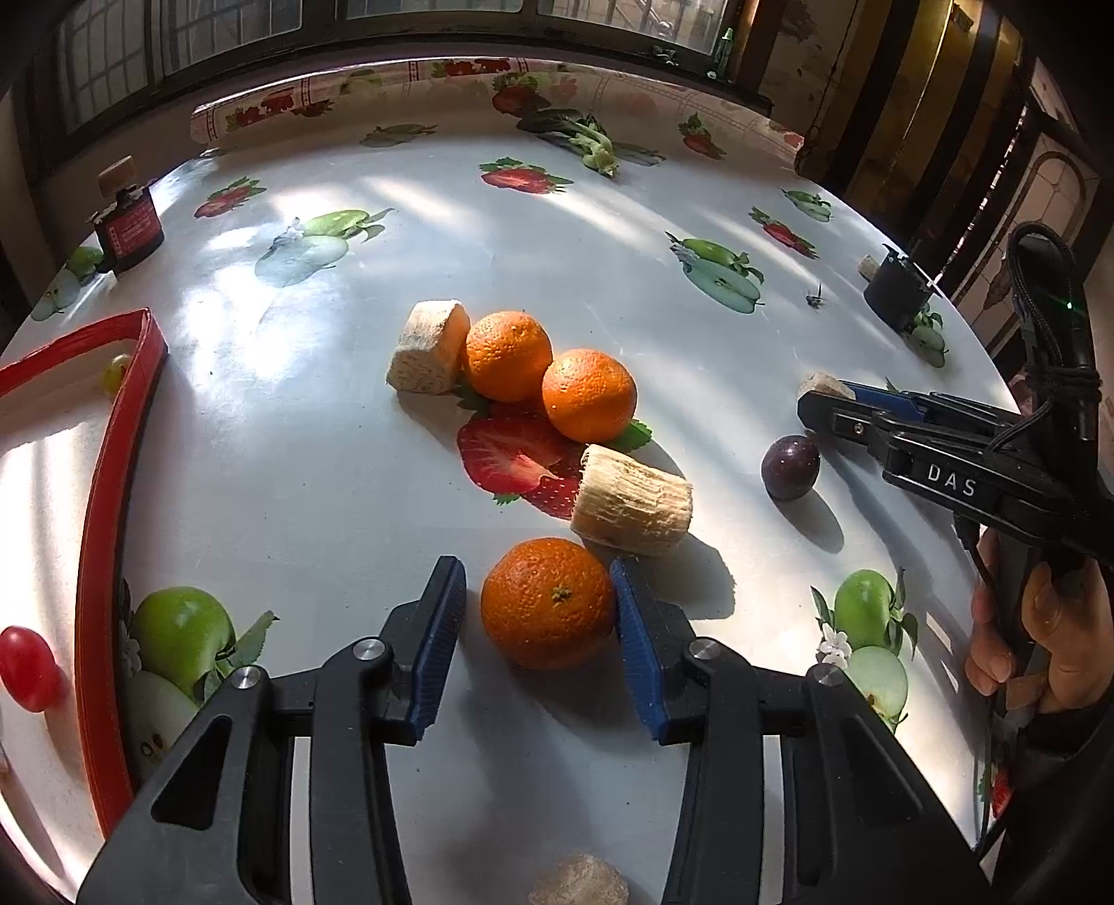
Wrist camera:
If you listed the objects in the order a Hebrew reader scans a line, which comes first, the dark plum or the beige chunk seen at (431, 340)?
the dark plum
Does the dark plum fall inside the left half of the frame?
no
